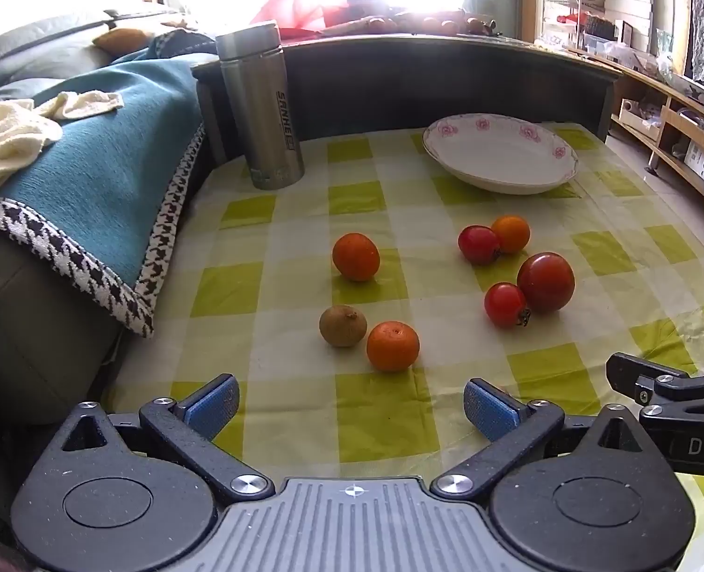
<question>Taking 3 in as the threshold, is the spot at (411, 451) beyond it from the camera?</question>
<answer>Yes.</answer>
<question>In this photo, does the spot at (362, 138) lie less than 42 in from the point the shot was taken from?</question>
<answer>Yes.</answer>
<question>Checking: how far is the spot at (482, 294) from my camera right now?</question>
<answer>9.7 in.</answer>
<question>Judging from the image, how far is the spot at (321, 330) from the spot at (362, 138)?</question>
<answer>12.6 in.</answer>
<question>Tell me the distance between the spot at (400, 374) and the spot at (348, 258).</question>
<answer>3.5 in.</answer>
<question>From where this photo was taken, how far away is the spot at (321, 330)?</question>
<answer>8.5 in.</answer>
<question>the depth at the spot at (349, 427)?</question>
<answer>7.3 in.</answer>
<question>dist the spot at (411, 451) to the spot at (482, 294)?</question>
<answer>5.1 in.</answer>
